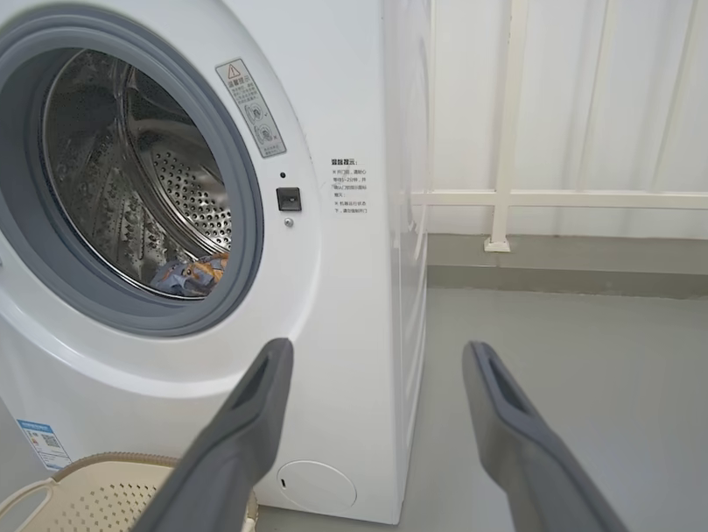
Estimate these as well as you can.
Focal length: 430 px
the point at x=47, y=422 camera depth ... 0.610 m
the point at x=272, y=196 distance from viewpoint ... 0.404 m
the point at x=501, y=221 camera depth ... 1.112 m
depth order the point at x=604, y=37 vs the point at x=676, y=237 - farther ... The point at x=676, y=237
